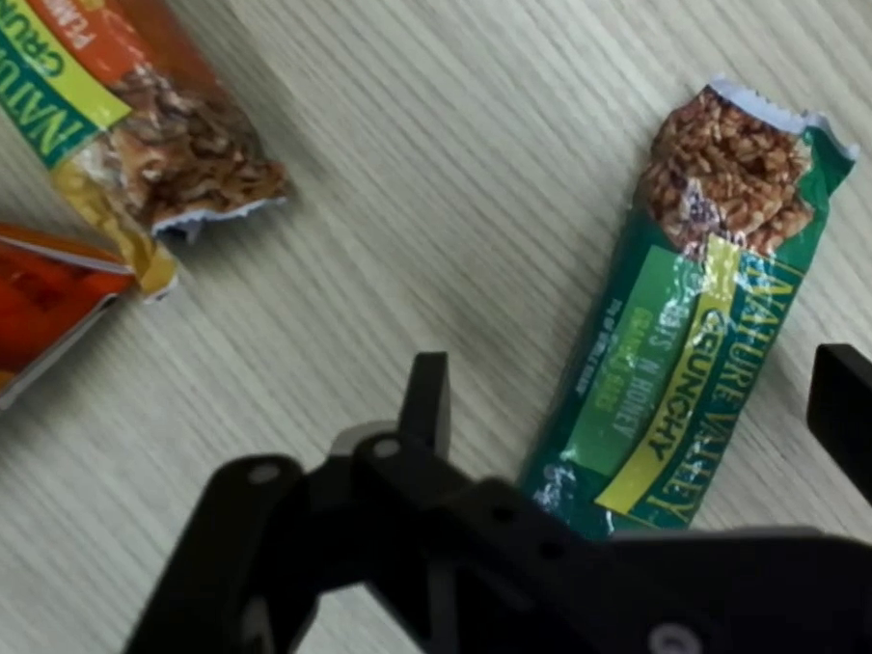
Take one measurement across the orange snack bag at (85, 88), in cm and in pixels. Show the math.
Physical size ~ 4.0 cm
Edge pixels: (22, 133), (177, 24)
Size in the image = sqrt((177 - 22)**2 + (133 - 24)**2) = 189 px
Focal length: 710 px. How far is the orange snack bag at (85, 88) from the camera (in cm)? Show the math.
Distance = focal length * physical size / size in the image = 710 * 4.0 / 189 = 15.0 cm
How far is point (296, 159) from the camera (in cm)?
17.7
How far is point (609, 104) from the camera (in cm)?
17.7
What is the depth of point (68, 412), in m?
0.184
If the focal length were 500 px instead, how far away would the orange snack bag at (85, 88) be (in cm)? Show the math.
Distance = focal length * physical size / size in the image = 500 * 4.0 / 189 = 10.6 cm
